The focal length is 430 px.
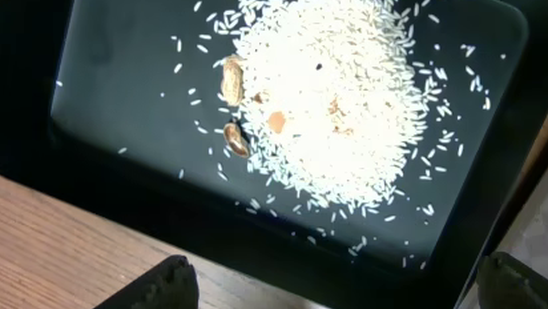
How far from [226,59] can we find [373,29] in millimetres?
84

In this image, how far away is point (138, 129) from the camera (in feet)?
0.903

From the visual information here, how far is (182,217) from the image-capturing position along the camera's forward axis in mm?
267

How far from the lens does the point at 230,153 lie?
26.4cm

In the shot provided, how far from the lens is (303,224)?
0.264 meters

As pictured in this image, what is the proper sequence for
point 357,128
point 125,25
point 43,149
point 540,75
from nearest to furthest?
1. point 540,75
2. point 357,128
3. point 125,25
4. point 43,149

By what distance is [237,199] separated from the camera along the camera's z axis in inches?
10.66

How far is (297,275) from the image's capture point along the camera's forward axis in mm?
245

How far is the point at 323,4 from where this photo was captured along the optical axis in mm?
228

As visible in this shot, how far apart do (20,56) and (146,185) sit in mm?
100

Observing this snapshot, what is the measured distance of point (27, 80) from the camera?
0.268m

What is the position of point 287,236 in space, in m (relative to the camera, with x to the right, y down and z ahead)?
(0.009, 0.049, 0.268)

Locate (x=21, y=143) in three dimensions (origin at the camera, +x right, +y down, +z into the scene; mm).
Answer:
(-149, -8, 279)

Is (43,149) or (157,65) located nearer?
(157,65)

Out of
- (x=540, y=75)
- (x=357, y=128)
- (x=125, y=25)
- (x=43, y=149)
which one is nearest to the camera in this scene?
(x=540, y=75)

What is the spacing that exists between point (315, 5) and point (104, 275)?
0.738 ft

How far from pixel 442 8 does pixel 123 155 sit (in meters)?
0.208

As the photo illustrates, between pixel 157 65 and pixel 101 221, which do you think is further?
pixel 101 221

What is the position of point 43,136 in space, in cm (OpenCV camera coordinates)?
(-14.2, -1.2, 28.8)

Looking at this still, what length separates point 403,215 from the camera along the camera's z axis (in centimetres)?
24.7

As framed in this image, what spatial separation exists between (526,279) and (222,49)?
20.8 cm

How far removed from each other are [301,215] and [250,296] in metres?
0.068

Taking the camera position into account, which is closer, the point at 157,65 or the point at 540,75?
the point at 540,75
